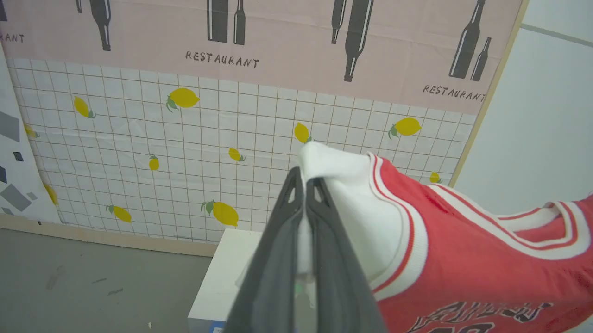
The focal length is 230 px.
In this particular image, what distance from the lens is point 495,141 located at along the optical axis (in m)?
0.81

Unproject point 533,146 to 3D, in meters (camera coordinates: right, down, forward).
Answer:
(0.914, -0.045, 0.826)

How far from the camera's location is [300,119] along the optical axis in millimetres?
592

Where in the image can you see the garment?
[463,258]

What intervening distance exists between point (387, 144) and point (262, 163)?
352 millimetres

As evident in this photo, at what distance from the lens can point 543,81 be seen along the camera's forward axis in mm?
725

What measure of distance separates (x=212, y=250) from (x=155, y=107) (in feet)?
1.65

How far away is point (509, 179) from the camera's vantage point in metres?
0.88

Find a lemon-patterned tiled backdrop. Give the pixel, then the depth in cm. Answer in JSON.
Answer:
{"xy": [185, 152], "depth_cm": 62.4}

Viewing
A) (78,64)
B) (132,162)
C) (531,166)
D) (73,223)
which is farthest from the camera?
(531,166)

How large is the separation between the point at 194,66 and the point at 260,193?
381mm

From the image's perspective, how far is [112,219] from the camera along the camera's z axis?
0.72m

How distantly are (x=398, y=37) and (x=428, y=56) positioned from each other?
0.301 ft

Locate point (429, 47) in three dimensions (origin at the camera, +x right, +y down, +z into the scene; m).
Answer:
(0.318, -0.265, 0.529)

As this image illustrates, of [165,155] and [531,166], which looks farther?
[531,166]

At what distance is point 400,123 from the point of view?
1.967 feet

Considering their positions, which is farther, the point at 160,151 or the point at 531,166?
the point at 531,166

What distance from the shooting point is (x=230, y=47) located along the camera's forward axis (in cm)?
52.0

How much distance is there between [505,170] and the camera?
0.87 metres
